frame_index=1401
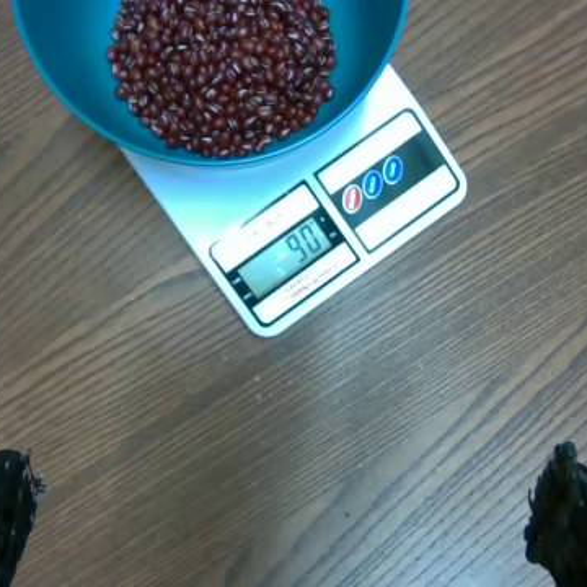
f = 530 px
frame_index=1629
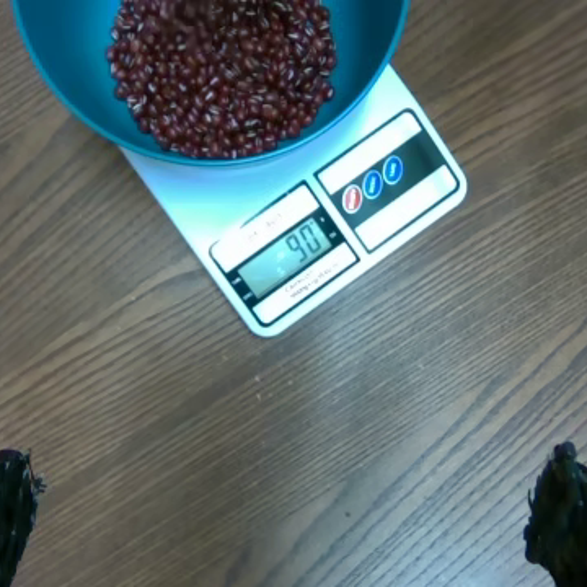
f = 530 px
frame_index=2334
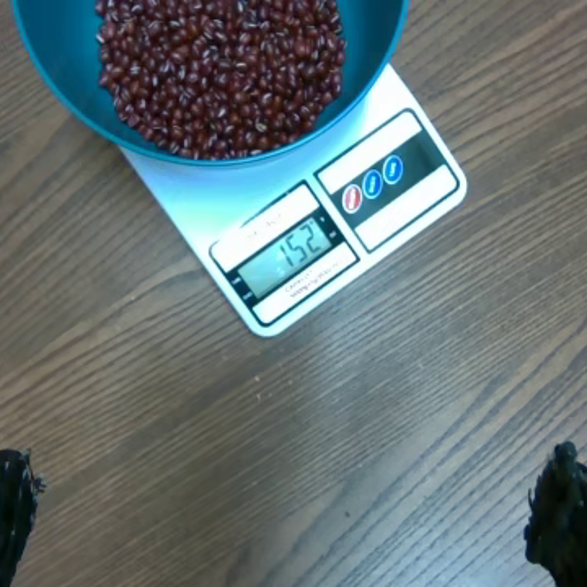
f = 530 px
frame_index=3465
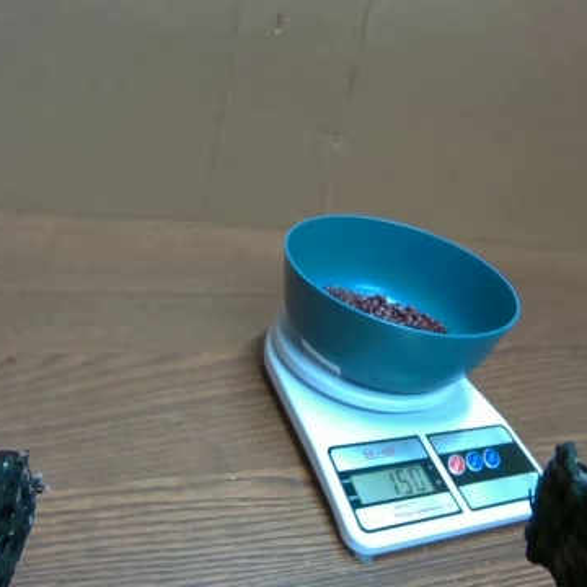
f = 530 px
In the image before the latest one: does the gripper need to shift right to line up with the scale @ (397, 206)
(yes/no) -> yes
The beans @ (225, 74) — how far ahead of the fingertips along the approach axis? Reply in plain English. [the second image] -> 21.9 cm from the fingertips.
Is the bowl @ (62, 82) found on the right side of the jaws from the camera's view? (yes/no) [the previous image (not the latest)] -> no
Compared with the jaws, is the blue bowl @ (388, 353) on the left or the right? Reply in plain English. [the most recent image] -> Right, that's it.
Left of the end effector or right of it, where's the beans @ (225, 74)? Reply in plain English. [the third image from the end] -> Hmm, left.
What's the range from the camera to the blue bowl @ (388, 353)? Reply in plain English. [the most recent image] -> 31.5 cm.
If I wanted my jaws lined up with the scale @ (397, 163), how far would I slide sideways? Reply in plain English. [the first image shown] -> Roughly 6.0 cm right for the scale @ (397, 163).
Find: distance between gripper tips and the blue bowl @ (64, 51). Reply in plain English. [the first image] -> About 23.3 cm from the blue bowl @ (64, 51).
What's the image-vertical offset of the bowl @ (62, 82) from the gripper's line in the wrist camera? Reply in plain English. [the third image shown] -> Just 5.5 cm up.
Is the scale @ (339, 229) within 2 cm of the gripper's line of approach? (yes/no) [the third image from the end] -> no
